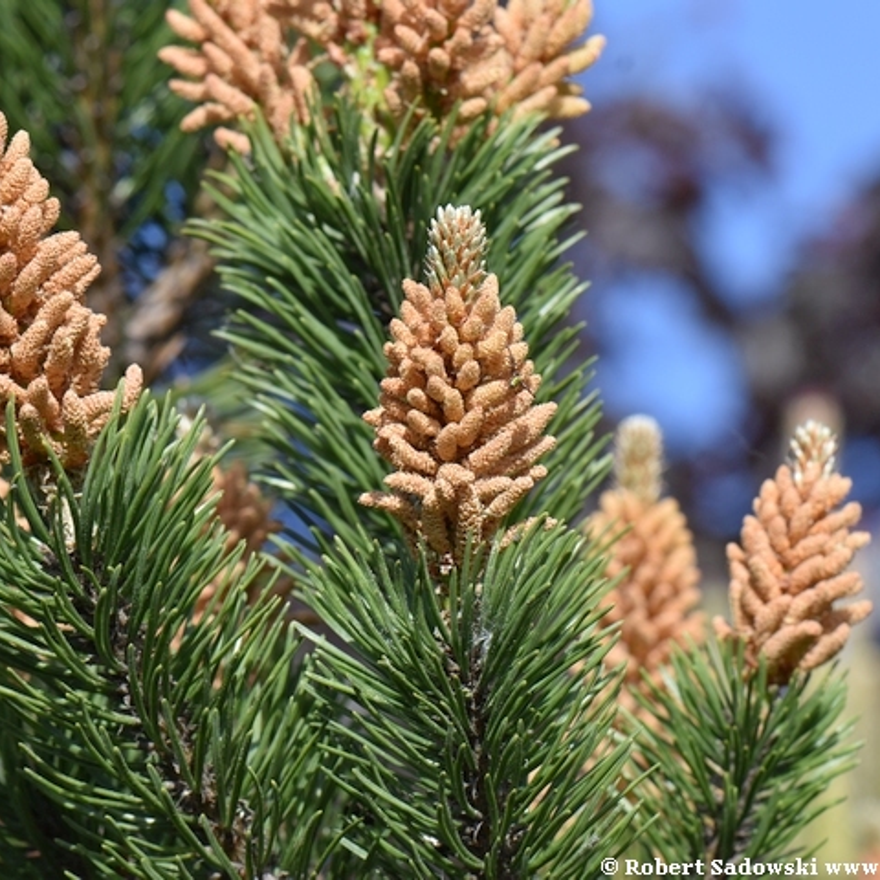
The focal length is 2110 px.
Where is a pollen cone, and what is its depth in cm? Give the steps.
Pixel: (459, 398)
Edge pixels: (455, 563), (459, 208)
Size in the image = √((459 − 455)² + (563 − 208)²) = 355 px
True size ≈ 5.1 cm
Depth = focal length × true size ÷ size in the image = 2110 × 5.1 ÷ 355 = 30.3 cm
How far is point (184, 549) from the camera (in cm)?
30.9
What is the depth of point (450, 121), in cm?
34.8
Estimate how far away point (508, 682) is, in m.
0.31
